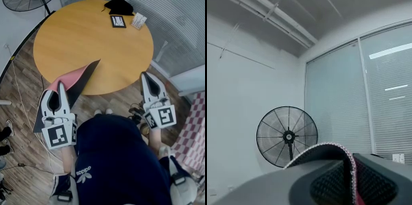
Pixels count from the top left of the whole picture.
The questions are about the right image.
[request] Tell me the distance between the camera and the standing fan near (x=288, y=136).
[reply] 1.30 m
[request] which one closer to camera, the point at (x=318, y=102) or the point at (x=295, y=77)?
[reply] the point at (x=318, y=102)
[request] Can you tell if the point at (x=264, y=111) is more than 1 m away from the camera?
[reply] yes
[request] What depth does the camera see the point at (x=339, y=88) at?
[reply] 1.30 m
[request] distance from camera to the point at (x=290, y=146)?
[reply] 1.29 m
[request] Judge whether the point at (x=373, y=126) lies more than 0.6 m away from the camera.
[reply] yes
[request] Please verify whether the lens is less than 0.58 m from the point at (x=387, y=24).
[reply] no
